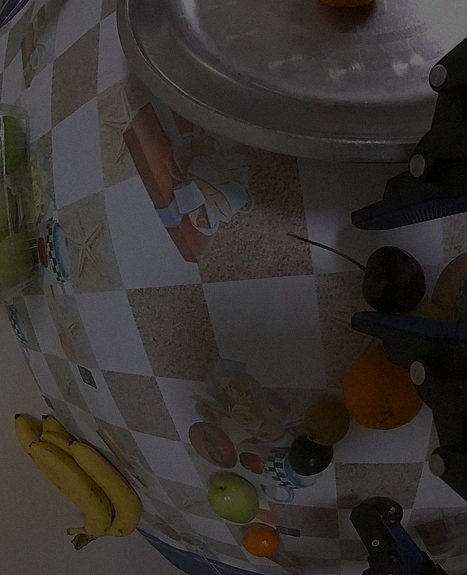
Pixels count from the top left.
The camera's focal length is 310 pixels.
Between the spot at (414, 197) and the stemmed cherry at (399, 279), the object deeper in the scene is the stemmed cherry at (399, 279).
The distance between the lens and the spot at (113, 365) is 23.4 cm.
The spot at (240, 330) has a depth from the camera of 17.0 cm.
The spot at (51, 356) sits 29.2 cm from the camera.
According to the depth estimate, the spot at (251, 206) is 14.5 cm from the camera.
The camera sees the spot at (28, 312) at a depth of 28.9 cm.
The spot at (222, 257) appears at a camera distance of 16.0 cm.
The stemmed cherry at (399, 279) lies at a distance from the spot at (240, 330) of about 9.2 cm.
